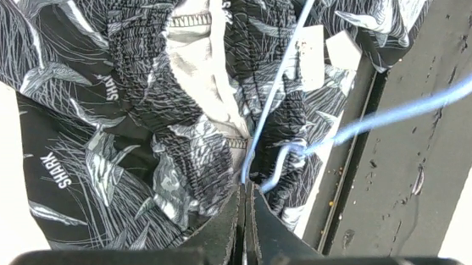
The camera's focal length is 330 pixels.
Based on the photo, the length of the white tag located at <311, 38> is estimated at 4.4 centimeters.
The scene depth at the white tag located at <311, 38> is 22.2 centimeters.
The cloth located at <138, 53> and the white tag located at <311, 38> are 11.2 centimeters apart.
